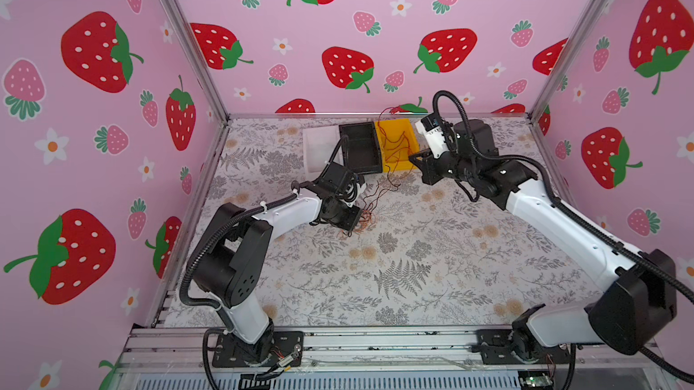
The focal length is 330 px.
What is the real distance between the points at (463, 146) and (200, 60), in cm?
88.5
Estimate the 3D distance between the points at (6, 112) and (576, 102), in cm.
135.2
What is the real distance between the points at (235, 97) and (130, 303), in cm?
70.5
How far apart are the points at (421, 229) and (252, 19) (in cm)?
79.9
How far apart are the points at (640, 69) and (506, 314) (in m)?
0.682
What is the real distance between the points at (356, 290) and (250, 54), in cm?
79.4
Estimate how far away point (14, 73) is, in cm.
51.7
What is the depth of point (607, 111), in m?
0.900
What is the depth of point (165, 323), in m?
0.795
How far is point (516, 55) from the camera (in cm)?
107.2
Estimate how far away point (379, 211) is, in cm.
98.0
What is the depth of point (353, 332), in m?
0.783
